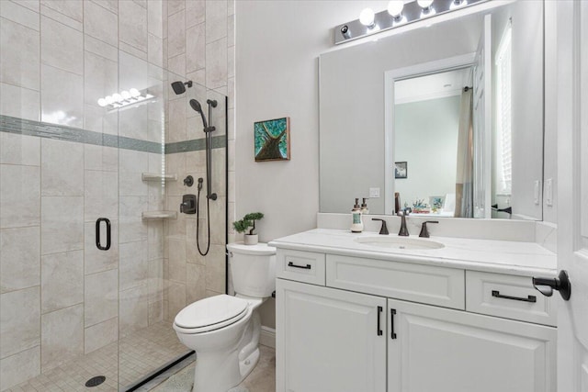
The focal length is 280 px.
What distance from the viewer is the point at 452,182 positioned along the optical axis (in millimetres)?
1524

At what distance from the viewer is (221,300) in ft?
5.74

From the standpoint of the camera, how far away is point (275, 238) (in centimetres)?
212

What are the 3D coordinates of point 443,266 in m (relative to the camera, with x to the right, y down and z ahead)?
(0.56, 0.27, 1.05)

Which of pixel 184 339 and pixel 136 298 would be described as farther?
pixel 136 298

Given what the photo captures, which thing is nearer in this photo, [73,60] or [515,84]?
[515,84]

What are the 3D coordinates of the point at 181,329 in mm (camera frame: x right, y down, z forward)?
(-584, 691, 1445)

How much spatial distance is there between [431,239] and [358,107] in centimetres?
90

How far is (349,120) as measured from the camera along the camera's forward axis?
1800 mm

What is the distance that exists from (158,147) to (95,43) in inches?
37.8

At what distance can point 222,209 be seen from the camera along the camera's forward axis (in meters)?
2.29

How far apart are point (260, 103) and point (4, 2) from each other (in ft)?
5.40

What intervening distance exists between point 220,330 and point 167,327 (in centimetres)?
86

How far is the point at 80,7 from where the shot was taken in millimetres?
2090

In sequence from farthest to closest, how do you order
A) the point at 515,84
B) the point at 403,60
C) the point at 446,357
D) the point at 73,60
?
1. the point at 73,60
2. the point at 403,60
3. the point at 515,84
4. the point at 446,357

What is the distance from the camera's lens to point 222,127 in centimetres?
231

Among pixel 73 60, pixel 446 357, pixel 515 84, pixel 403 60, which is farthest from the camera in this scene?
pixel 73 60

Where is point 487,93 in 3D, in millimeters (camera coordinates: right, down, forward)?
(1000, -532, 1441)

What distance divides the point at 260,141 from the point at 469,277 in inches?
63.0

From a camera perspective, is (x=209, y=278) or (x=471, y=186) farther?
(x=209, y=278)

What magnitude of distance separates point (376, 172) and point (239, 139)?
3.77 feet

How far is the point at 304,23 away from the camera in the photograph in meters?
1.96

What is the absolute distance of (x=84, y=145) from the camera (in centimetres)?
201
